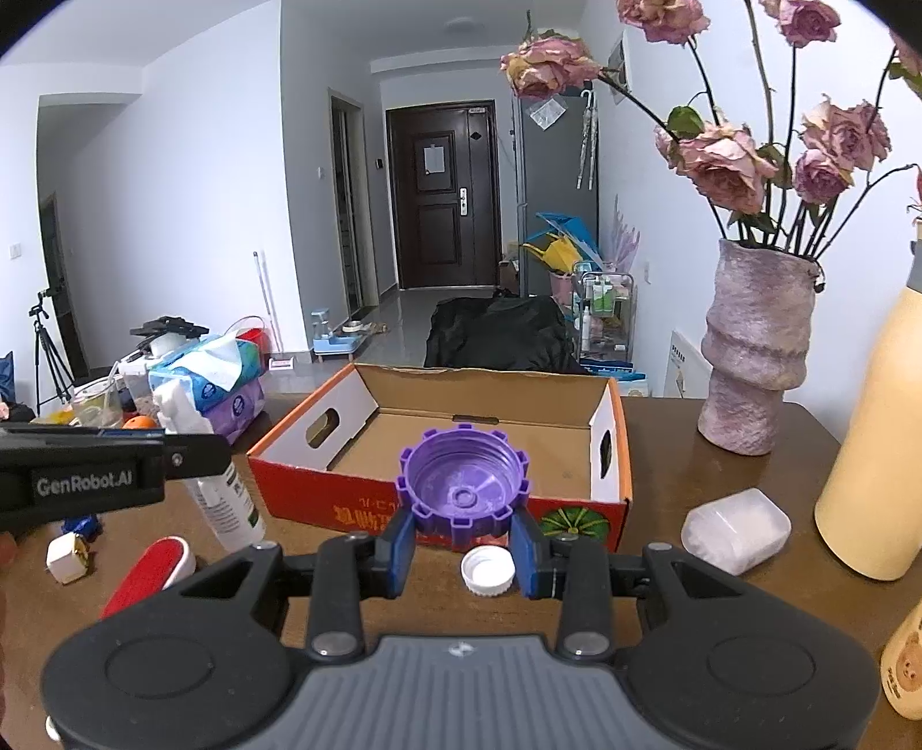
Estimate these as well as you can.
Input: If this picture were rotated 180 degrees, would the white spray bottle at column 229, row 509 end up to the left or right of the purple screw cap at column 462, row 483?
Output: right
Input: Does a push to the right in the image carry the purple screw cap at column 462, row 483 toward or away from the white spray bottle at column 229, row 509?
Output: away from
